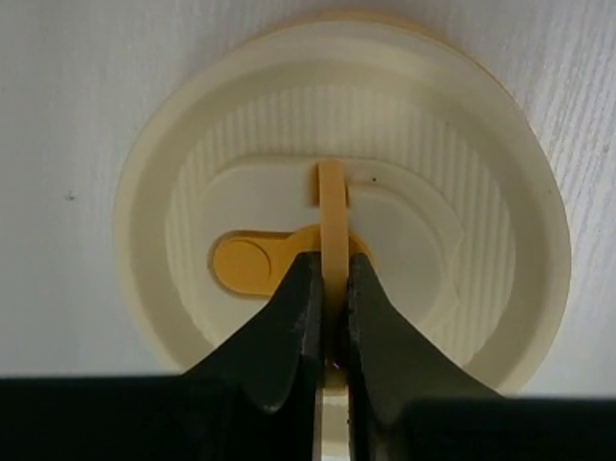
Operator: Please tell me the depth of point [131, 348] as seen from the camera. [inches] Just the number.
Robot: 10.1
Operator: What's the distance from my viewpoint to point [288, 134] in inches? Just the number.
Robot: 6.1
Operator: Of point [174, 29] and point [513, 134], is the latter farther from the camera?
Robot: no
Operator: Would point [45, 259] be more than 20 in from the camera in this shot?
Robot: no
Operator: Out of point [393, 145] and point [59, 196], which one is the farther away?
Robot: point [59, 196]
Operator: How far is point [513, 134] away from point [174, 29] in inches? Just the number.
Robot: 4.5
